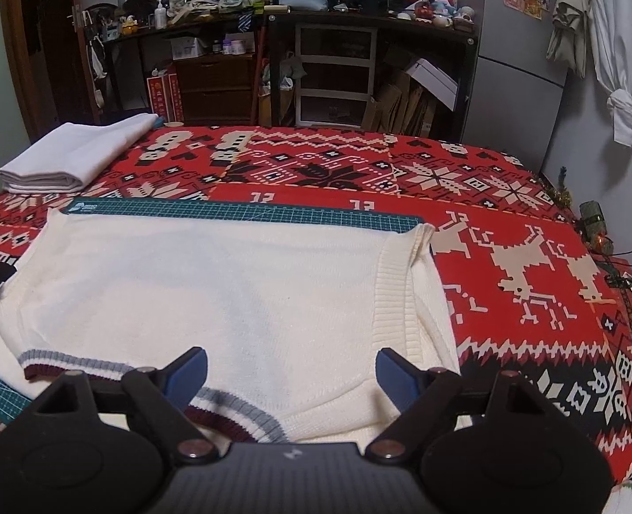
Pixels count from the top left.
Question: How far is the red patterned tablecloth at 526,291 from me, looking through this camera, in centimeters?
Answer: 26.7

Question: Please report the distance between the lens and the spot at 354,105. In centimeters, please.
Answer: 176.8

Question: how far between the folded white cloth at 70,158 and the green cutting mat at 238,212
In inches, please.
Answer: 12.5

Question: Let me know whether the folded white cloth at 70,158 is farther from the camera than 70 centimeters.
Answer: no

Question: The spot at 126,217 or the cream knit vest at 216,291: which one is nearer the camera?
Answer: cream knit vest at 216,291

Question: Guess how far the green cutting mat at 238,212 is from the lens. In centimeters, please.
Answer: 34.0

